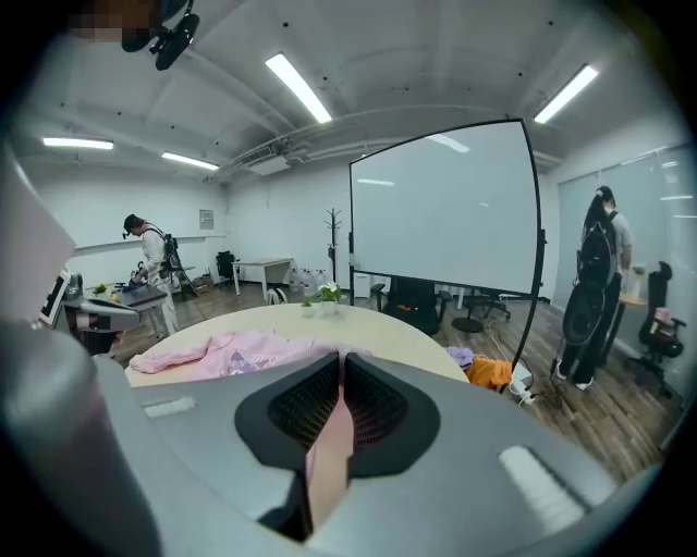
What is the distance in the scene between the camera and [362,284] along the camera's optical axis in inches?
121.41

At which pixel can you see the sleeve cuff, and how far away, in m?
[342, 410], 0.268 m

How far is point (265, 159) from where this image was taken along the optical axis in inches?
109.74

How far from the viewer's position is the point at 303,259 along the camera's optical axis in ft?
11.733

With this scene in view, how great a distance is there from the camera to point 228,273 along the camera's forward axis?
410.6 centimetres

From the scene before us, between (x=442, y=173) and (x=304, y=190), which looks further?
(x=304, y=190)

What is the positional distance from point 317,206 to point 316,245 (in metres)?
0.833

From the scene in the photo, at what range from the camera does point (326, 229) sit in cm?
328.9

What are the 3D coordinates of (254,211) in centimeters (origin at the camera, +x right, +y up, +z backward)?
(-240.8, 164.6, -389.3)

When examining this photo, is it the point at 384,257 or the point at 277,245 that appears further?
the point at 277,245

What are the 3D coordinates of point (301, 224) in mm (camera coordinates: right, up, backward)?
(-972, 1081, -3480)

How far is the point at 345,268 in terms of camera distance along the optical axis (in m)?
3.255

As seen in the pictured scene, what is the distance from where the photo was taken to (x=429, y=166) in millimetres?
783

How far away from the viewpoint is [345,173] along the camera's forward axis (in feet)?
9.937

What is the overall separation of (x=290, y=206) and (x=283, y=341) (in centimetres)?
366.3

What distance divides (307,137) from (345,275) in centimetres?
285.9

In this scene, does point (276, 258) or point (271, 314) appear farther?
point (276, 258)

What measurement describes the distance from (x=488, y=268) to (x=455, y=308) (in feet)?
7.014
